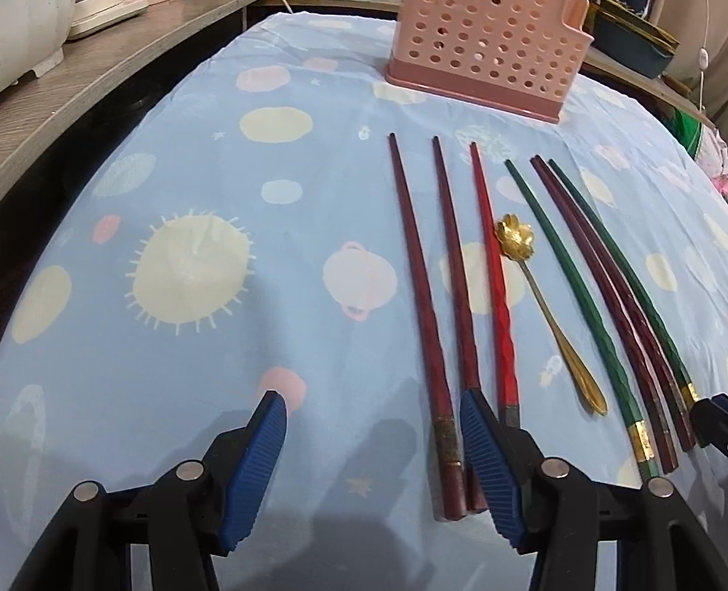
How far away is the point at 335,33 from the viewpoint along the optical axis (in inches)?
15.49

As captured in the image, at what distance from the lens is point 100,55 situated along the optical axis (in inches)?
10.12

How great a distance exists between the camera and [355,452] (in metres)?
0.130

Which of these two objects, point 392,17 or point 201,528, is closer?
point 201,528

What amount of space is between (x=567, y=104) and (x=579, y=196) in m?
0.217

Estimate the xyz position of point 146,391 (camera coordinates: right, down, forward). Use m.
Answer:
(-0.088, 0.039, 0.132)

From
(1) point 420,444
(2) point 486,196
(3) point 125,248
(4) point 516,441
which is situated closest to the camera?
(4) point 516,441

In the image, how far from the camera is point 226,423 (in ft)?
0.427

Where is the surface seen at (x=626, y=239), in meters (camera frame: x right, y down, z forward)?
(0.190, -0.041, 0.226)

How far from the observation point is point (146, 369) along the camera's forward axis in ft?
0.451

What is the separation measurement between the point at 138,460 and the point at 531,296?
195 millimetres

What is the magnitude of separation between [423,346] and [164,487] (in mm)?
117

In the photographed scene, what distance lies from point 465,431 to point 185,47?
49.7 centimetres

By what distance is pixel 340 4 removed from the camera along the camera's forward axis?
0.543 meters

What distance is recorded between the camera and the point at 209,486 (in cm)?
7.2

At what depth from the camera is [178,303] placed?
157 mm

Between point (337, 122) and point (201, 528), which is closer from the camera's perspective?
point (201, 528)

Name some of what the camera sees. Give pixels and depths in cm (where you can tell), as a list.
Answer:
- wooden counter (63, 87)
- gold spoon (549, 314): 17.8 cm
- pink perforated utensil holder (486, 29): 25.8 cm
